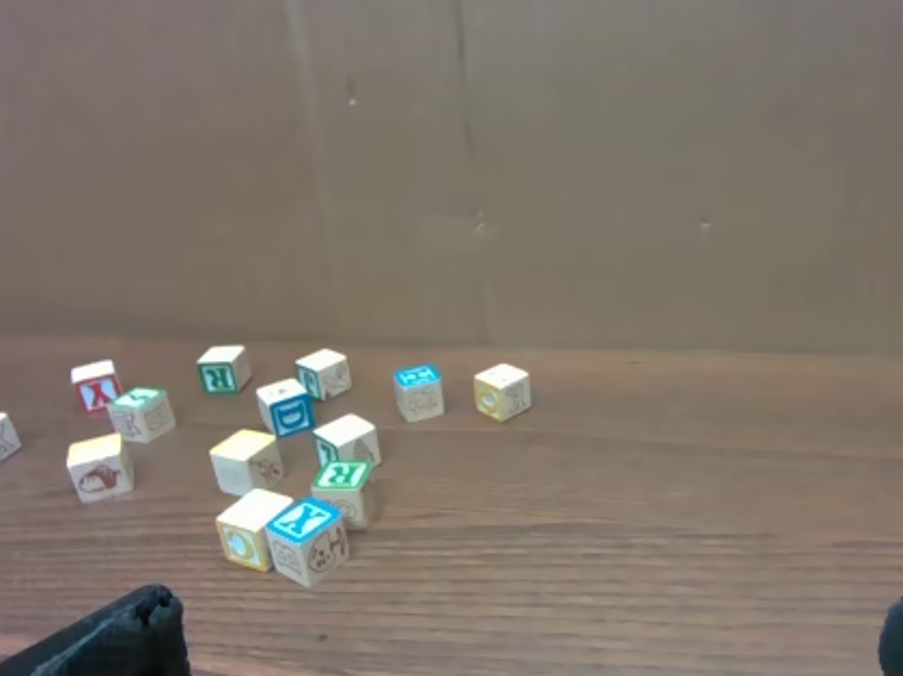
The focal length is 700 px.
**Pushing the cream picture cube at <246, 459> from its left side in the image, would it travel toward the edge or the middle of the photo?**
the middle

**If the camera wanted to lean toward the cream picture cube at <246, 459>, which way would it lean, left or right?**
left

